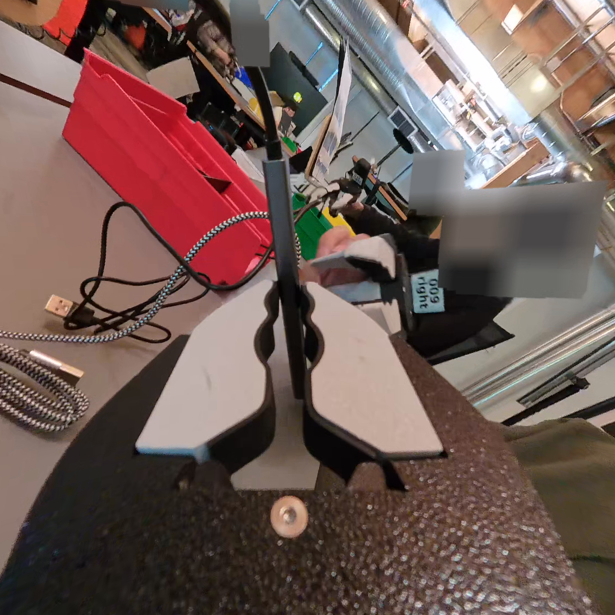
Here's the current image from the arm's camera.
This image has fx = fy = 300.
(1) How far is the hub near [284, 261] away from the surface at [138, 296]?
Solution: Somewhere around 9.1 inches.
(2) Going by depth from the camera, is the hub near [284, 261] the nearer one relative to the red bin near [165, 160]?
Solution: Yes.
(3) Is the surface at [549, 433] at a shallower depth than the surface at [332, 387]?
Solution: No.
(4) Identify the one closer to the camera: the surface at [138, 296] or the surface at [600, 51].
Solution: The surface at [138, 296], by the look of it.
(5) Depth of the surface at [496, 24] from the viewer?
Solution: Its depth is about 113.2 inches.
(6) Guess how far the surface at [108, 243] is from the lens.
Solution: Close to 12.1 inches.
